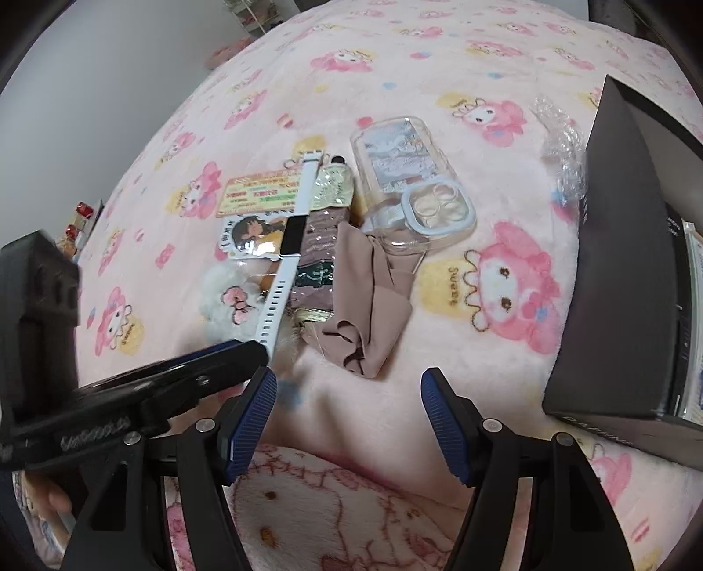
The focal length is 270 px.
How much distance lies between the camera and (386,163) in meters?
0.209

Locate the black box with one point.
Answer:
(615, 272)

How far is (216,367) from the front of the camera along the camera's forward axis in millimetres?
119

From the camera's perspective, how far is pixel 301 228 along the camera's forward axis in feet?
0.689

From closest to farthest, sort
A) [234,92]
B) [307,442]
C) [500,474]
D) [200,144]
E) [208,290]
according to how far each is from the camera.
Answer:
[500,474]
[307,442]
[208,290]
[200,144]
[234,92]

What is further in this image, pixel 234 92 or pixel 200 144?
pixel 234 92

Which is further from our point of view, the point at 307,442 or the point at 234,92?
the point at 234,92

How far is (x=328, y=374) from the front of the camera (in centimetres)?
16.8

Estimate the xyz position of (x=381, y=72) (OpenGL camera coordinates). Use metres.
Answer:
(0.043, 0.297, -0.258)

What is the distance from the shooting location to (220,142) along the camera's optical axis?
0.304 metres

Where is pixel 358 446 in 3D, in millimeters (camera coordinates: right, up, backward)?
(6, -90, -149)

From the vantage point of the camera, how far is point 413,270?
0.594 ft

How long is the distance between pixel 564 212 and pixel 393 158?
0.151m

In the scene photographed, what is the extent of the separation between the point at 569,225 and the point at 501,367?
0.404ft

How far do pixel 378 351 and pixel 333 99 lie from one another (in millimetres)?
290

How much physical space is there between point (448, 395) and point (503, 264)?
0.111 m

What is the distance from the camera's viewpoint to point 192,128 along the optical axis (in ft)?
1.215

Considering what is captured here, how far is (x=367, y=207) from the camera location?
20.4cm
